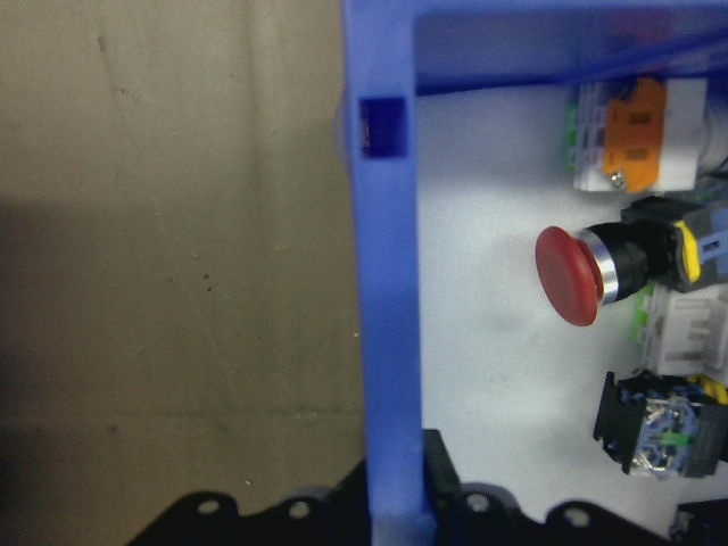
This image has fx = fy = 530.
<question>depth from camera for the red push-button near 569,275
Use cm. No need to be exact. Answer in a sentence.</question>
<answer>The camera is 19 cm from the red push-button near 569,275.</answer>
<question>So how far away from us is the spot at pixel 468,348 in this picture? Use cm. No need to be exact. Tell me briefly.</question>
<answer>Around 25 cm.</answer>
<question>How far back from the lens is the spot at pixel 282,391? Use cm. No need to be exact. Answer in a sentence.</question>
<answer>It's about 27 cm away.</answer>
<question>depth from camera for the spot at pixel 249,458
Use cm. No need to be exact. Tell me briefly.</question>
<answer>28 cm from the camera.</answer>
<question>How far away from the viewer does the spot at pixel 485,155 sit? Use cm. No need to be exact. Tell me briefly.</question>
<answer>Around 22 cm.</answer>
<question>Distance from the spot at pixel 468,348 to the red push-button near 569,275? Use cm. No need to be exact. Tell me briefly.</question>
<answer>Straight line: 7 cm.</answer>
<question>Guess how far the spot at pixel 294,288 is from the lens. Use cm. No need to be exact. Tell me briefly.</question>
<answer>Estimated at 26 cm.</answer>
